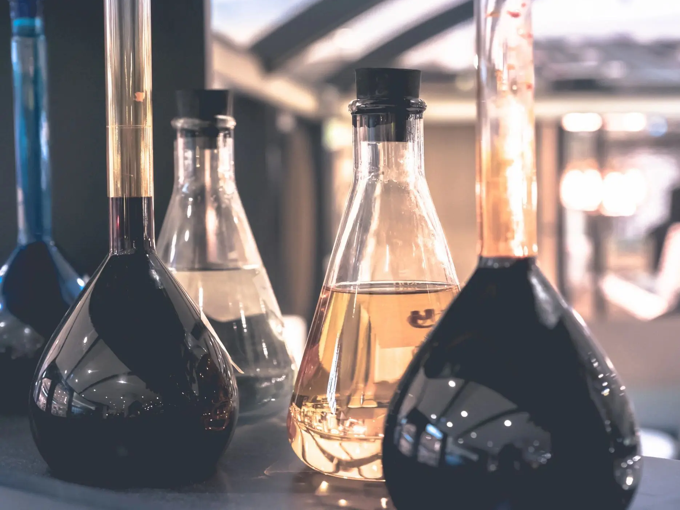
Query: Between the glass flask at pixel [373, 285] and the narrow glass stem at pixel [31, 117], which is at greater depth?
Result: The narrow glass stem.
Query: Tell me which is bigger: the dark liquid at pixel [134, 377] or the glass flask at pixel [373, 285].
Result: The glass flask.
Query: To pick up the dark liquid at pixel [134, 377], how wide is it across (millimetres)?
Result: 89 mm.
